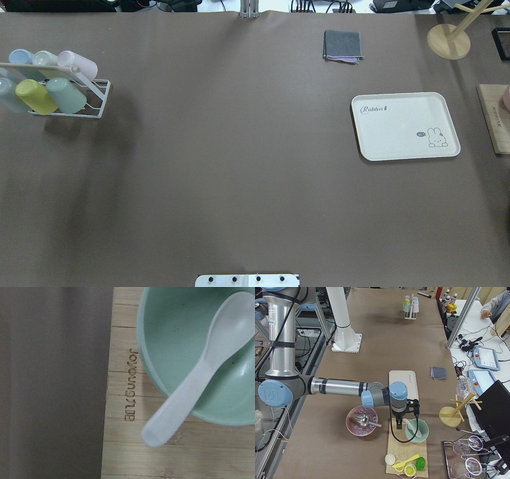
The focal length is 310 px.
How far from the camera would you say the white spoon at (202, 368) is?
A. 1518 mm
B. 407 mm
C. 786 mm
D. 211 mm
=> D
I need to know if the surface at (55, 373) is closer than 500 mm to the camera.
A. Yes
B. No
=> A
ok so the surface at (178, 375) and the surface at (94, 301), which one is further away from the camera in this shot
A. the surface at (178, 375)
B. the surface at (94, 301)
=> B
